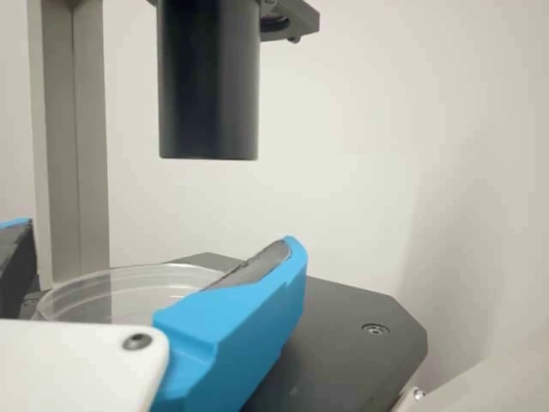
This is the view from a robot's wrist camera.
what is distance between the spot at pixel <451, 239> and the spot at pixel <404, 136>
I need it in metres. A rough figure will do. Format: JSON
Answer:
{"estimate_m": 0.10}
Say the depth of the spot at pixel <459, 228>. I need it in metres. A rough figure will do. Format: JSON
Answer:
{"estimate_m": 0.32}
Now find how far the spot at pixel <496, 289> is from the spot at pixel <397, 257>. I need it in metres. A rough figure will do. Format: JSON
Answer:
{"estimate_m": 0.08}
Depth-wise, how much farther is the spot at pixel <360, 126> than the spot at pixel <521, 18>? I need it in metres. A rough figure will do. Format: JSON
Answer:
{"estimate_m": 0.08}
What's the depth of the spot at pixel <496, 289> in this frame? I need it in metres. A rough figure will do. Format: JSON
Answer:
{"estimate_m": 0.30}
